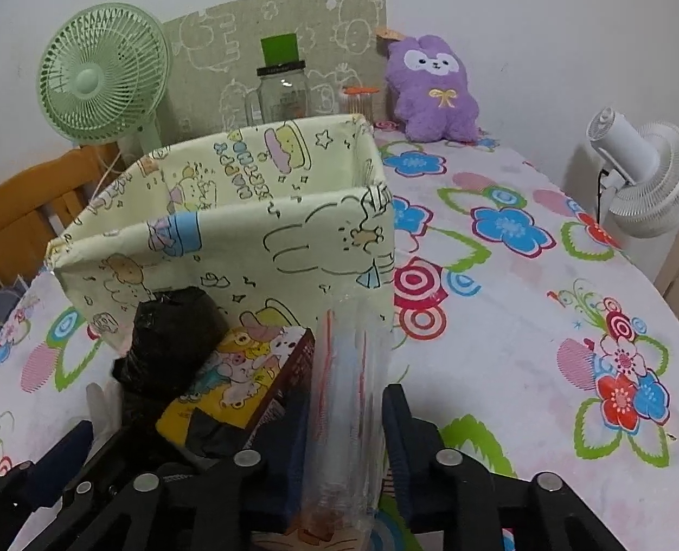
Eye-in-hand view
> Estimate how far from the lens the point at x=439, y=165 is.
About 39.9 centimeters from the camera.
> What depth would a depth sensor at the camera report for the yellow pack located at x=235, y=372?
I'd estimate 13.6 centimeters.
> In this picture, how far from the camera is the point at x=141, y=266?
The depth is 15.0 centimeters.
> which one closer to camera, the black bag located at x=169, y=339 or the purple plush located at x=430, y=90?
The black bag is closer to the camera.
